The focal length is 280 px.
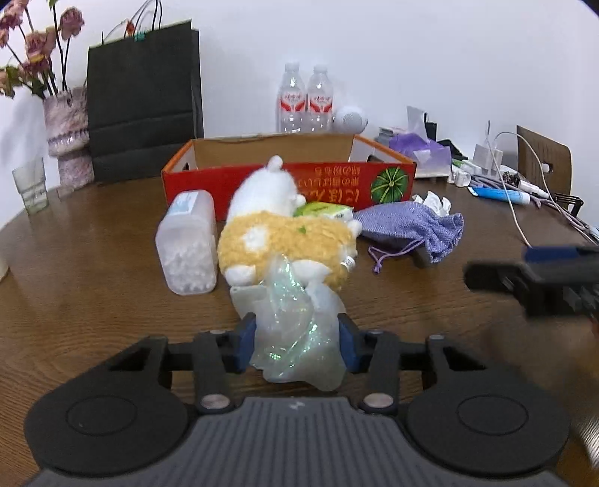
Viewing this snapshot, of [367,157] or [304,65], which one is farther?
[304,65]

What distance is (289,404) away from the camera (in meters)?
0.059

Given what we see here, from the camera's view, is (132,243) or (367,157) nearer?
(132,243)

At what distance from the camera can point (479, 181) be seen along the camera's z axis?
551mm

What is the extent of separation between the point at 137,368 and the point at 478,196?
596 mm

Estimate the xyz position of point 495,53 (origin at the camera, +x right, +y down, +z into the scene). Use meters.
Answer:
(0.646, -0.654, 0.566)

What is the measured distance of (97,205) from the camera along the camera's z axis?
396 millimetres

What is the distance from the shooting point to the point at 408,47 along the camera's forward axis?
55.5 centimetres

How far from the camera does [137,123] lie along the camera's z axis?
17.95 inches

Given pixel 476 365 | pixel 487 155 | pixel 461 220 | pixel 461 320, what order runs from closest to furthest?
pixel 476 365
pixel 461 320
pixel 461 220
pixel 487 155

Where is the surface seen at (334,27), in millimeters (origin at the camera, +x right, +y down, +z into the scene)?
(86, -541, 511)

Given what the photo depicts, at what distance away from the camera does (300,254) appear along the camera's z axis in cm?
17.1

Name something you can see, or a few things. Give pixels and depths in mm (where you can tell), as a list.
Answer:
- green tissue pack (324, 214)
- purple drawstring pouch (408, 228): 261 mm
- red cardboard box (331, 183): 335 mm
- crumpled iridescent clear plastic bag (296, 337)
- yellow-and-white plush toy (285, 239): 179 mm

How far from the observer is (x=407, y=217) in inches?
10.33

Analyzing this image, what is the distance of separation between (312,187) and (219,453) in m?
0.315

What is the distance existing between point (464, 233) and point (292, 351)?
0.312 metres

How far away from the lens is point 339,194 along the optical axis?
34.6 centimetres

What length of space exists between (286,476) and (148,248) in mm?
300
